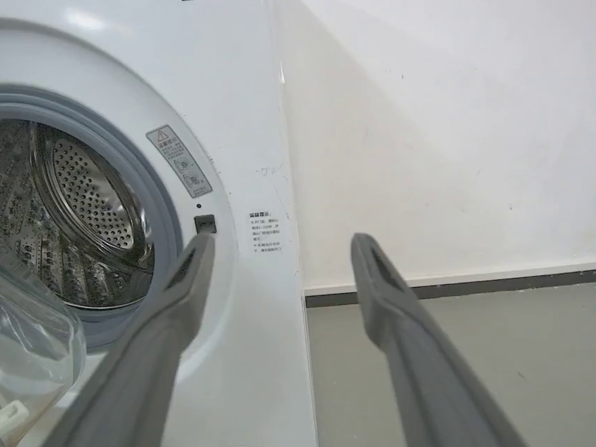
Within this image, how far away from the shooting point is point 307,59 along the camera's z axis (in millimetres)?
765

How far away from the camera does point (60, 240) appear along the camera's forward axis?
2.247 feet

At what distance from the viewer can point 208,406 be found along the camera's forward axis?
1.520 ft

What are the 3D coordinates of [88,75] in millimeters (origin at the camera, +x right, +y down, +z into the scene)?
(-206, -146, 323)

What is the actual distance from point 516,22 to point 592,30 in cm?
17.6

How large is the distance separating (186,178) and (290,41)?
529mm

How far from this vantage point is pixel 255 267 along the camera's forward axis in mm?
382

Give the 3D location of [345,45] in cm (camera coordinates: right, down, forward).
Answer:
(10.1, -38.7, 75.7)

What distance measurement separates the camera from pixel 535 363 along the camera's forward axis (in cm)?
78.4

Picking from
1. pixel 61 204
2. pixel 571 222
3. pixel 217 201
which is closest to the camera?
pixel 217 201

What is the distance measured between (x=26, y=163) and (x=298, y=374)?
0.656 meters

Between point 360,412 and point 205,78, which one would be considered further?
point 360,412

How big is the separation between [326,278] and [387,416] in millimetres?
383

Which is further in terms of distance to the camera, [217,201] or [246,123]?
[217,201]

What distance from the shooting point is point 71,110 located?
33.4cm

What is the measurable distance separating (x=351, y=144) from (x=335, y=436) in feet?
2.060

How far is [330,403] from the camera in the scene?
2.385 ft

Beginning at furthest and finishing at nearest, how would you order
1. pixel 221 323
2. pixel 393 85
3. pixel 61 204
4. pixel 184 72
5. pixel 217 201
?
pixel 393 85, pixel 61 204, pixel 221 323, pixel 217 201, pixel 184 72

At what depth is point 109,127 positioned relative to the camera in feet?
1.128

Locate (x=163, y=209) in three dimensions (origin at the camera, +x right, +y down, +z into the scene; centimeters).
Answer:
(-15.0, -1.5, 37.4)

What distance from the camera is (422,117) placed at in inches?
32.33

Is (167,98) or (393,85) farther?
(393,85)

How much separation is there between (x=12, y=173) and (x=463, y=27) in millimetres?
964
